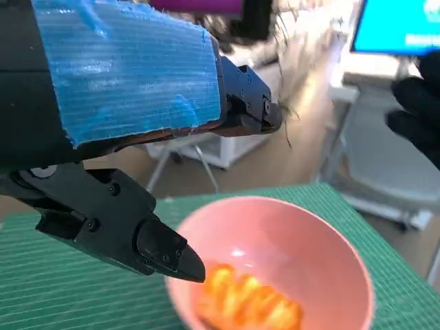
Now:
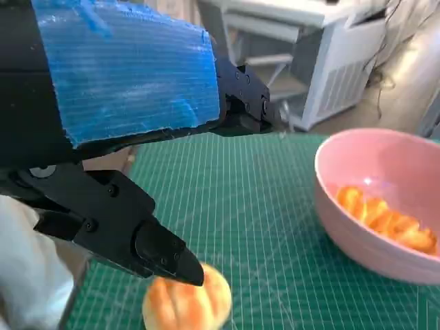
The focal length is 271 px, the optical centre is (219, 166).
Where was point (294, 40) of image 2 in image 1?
hidden
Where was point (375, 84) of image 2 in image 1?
[282, 117]
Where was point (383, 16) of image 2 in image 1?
[277, 61]
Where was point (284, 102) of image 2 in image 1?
[196, 146]
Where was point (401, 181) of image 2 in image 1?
[277, 243]
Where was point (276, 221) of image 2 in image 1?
[150, 315]
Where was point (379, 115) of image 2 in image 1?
[290, 147]
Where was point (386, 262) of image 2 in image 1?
out of view
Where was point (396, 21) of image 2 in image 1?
[290, 64]
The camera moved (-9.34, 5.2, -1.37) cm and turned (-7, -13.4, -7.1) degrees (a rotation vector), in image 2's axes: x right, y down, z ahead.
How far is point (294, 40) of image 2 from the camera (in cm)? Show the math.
In image 1: hidden, so can't triangulate
Depth ≈ 124.3 cm
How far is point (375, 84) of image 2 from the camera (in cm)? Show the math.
In image 1: (282, 117)
Lens distortion: small
Without the rotation = (282, 117) rotated by (7, 13.4, 7.1) degrees = (366, 89)
Disparity in x = 366 − 375 = -9 px, too small to triangulate
Depth ≈ 220.8 cm
